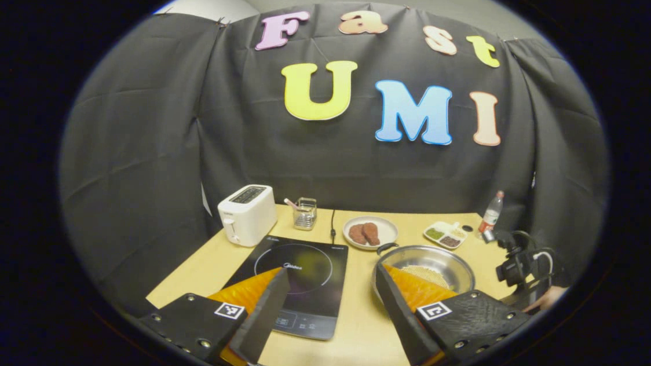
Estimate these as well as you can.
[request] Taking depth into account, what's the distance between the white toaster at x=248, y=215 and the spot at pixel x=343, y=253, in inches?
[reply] 10.9 in
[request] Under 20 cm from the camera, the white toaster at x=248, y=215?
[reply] No
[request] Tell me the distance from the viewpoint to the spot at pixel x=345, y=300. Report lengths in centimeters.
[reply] 30.4 cm
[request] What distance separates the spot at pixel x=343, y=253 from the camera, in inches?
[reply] 17.3 in
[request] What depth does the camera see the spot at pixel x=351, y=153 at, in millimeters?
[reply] 617 mm
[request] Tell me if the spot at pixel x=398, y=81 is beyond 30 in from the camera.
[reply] No
